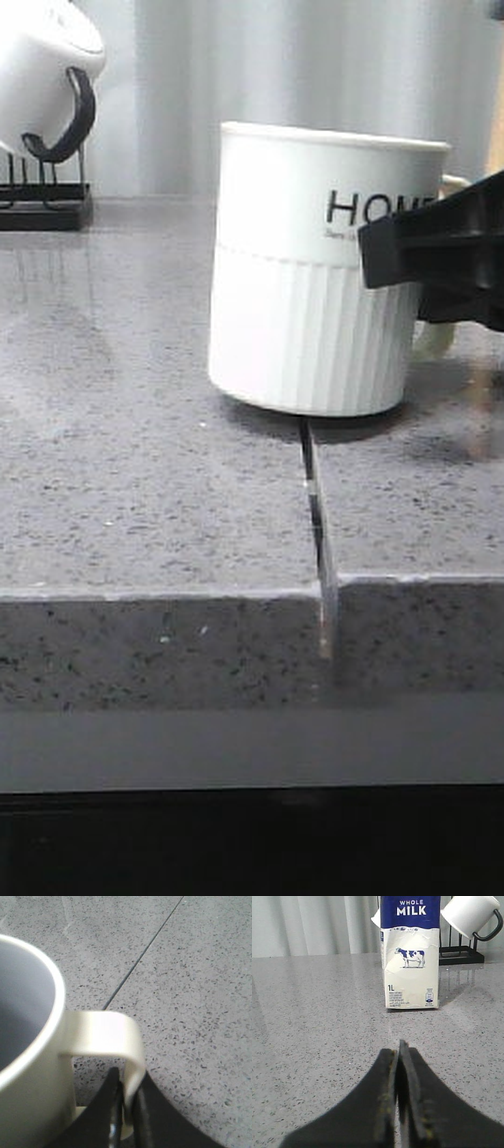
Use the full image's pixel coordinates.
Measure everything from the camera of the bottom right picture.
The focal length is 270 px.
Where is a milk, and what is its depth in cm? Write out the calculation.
Position in the image: (411, 949)
Edge pixels: (381, 946), (438, 946)
Size in pixels = 438 - 381 = 57 px
Real size: about 7.3 cm
Depth = focal length * real size / size in pixels = 270 * 7.3 / 57 = 34.6 cm
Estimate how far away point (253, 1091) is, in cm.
24.1
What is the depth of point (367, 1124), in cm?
6.2
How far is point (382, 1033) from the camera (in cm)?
32.8
